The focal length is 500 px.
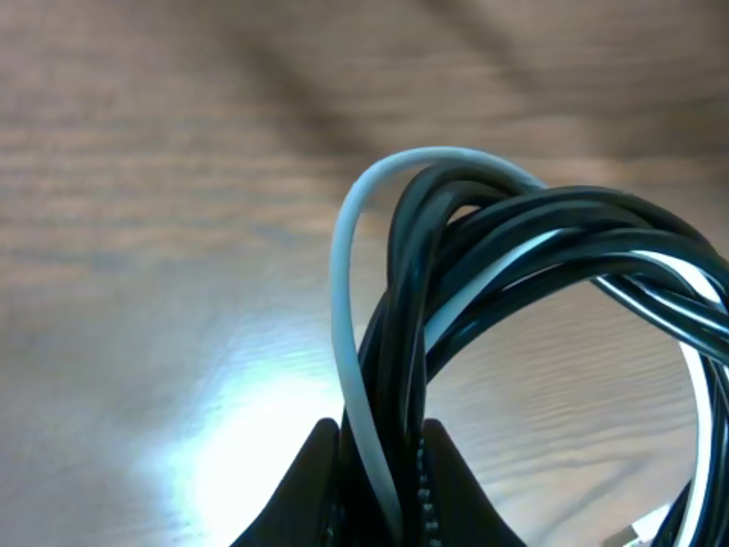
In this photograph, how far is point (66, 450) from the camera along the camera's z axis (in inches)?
10.04

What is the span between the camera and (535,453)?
0.312m

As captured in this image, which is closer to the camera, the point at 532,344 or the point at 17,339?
the point at 17,339

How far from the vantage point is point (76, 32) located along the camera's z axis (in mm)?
233

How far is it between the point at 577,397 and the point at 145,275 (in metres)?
0.268

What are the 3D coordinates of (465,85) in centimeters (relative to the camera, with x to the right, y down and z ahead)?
(5.7, -10.5, 27.3)

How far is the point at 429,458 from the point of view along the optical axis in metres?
0.074

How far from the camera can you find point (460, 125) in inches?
10.84

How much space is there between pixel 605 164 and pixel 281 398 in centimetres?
23.7

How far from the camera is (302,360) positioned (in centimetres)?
27.4

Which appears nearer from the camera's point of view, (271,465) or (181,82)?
(181,82)

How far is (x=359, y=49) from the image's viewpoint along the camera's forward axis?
260 millimetres

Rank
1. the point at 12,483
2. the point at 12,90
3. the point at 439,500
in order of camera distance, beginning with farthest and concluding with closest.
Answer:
1. the point at 12,483
2. the point at 12,90
3. the point at 439,500

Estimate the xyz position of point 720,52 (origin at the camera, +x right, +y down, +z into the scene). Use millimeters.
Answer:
(228, -141, 304)

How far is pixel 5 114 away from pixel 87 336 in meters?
0.110

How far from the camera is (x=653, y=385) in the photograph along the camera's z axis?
32.4 centimetres

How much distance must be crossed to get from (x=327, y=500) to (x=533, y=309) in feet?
0.849
